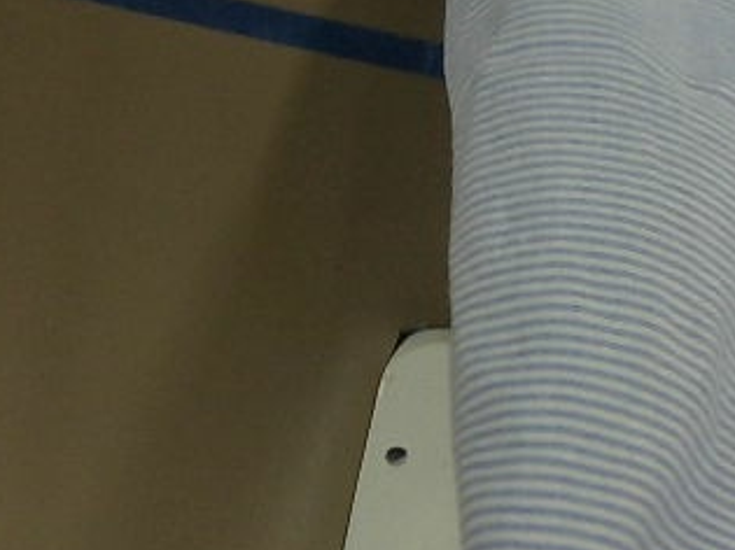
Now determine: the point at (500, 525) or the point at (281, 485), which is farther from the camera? the point at (281, 485)
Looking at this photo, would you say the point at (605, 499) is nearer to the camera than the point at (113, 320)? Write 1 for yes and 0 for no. 1
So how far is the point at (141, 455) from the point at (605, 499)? 0.202 m
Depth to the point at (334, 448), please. 0.343 m
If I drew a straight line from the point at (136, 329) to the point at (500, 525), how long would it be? 0.187 m
